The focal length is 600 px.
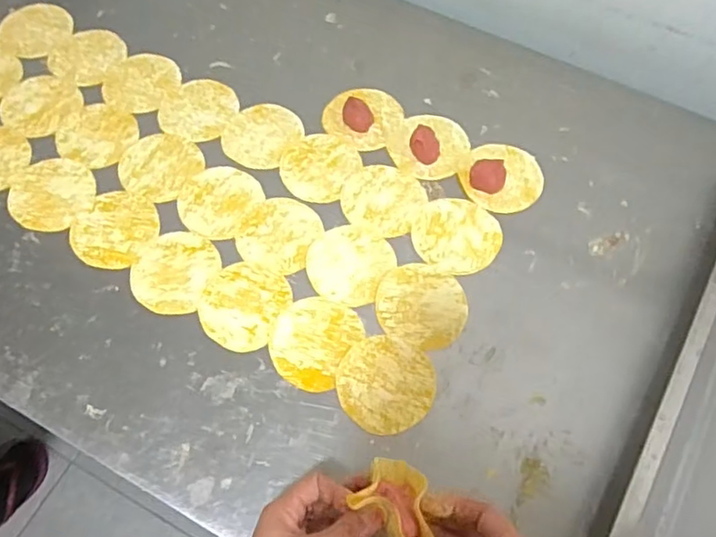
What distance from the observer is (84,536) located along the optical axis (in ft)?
3.776

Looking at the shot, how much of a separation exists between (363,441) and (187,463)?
5.63 inches

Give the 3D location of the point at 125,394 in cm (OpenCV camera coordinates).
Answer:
(-19.6, 10.6, 50.3)

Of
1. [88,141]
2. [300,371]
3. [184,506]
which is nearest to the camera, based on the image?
[184,506]

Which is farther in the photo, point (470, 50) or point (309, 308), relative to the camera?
point (470, 50)

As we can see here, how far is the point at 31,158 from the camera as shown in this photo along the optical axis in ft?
1.988

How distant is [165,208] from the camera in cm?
58.8

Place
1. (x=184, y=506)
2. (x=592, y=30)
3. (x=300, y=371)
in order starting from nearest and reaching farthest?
(x=184, y=506), (x=300, y=371), (x=592, y=30)

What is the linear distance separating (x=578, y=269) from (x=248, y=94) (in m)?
0.385

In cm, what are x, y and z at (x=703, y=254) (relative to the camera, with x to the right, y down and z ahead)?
(33.1, -1.3, 58.7)

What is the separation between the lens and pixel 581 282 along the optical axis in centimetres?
56.8

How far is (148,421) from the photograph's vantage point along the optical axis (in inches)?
19.52

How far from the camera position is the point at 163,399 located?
505 millimetres

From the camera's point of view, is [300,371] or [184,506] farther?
[300,371]

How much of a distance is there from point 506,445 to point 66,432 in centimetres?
36.1

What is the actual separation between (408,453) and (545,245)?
0.241m

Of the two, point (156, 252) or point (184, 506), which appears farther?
point (156, 252)

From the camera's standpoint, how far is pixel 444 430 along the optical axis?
1.639ft

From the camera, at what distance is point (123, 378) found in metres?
0.509

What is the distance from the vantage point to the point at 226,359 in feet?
1.709

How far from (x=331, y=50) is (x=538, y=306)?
1.190 ft

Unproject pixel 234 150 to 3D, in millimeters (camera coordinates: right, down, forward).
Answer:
(-127, -121, 620)

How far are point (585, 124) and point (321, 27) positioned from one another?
312mm
